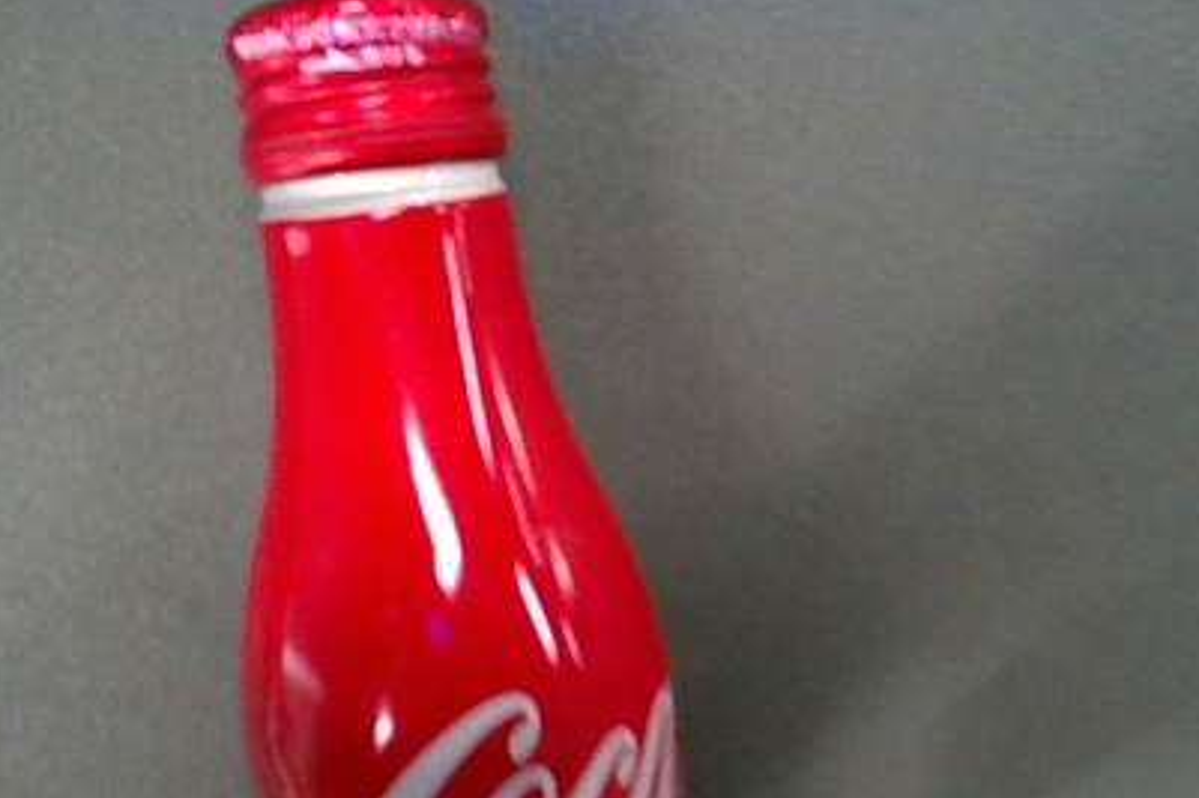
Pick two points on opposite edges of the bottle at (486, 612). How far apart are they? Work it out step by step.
True size ≈ 4.4 cm
Edges: (245, 636), (647, 597)
Size in pixels = sqrt((647 - 245)^2 + (636 - 597)^2) = 404 px
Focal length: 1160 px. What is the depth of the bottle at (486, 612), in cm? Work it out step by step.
Distance = focal length * true size / size in pixels = 1160 * 4.4 / 404 = 12.6 cm
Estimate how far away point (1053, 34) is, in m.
0.140
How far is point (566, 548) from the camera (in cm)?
12.1
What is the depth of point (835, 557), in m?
0.156
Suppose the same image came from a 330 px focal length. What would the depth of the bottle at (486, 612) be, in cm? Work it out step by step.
Distance = focal length * true size / size in pixels = 330 * 4.4 / 404 = 3.6 cm
